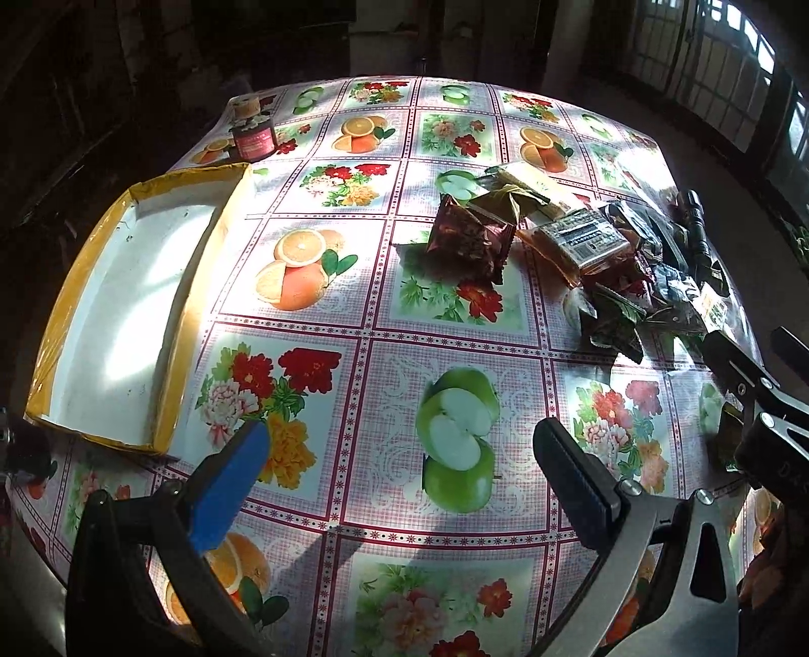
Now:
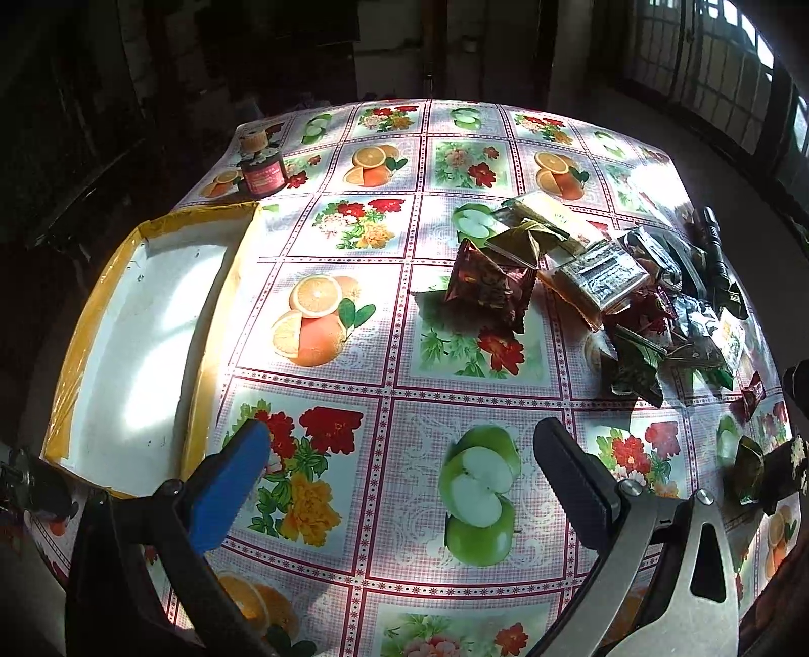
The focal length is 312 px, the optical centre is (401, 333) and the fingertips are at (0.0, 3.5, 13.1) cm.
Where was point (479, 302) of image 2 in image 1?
[458, 253]
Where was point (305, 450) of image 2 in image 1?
[283, 390]
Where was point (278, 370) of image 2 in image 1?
[260, 315]
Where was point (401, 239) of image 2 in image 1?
[385, 198]
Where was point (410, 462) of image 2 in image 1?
[387, 401]
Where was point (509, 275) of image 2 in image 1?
[489, 228]
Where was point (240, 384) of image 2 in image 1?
[222, 329]
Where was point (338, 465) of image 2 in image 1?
[315, 404]
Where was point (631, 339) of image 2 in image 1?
[610, 296]
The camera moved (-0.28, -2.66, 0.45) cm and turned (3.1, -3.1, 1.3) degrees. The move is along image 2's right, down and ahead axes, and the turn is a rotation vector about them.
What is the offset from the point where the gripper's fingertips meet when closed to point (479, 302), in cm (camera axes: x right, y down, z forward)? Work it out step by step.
Match in image 1: (458, 253)
Lens distortion: too large to triangulate
Depth ≈ 21.8 cm
Right of the camera = (x - centre x) · depth / focal length = (479 - 401) · 21.8 / 312 = 5.5 cm
Down from the camera = (y - centre y) · depth / focal length = (302 - 333) · 21.8 / 312 = -2.2 cm
From the fingertips = (right, down, depth) - fingertips = (5.5, -2.2, 21.8) - (0.0, 3.5, 13.1) = (5.5, -5.7, 8.7) cm
Between the fingers? no
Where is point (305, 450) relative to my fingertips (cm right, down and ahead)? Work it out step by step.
Match in image 1: (283, 390)
Lens distortion: too large to triangulate
Depth ≈ 17.8 cm
Right of the camera ≈ -6.0 cm
Down from the camera ≈ 7.3 cm
From the fingertips = (right, down, depth) - fingertips = (-6.0, 7.3, 17.8) - (0.0, 3.5, 13.1) = (-6.0, 3.8, 4.7) cm
Between the fingers? no
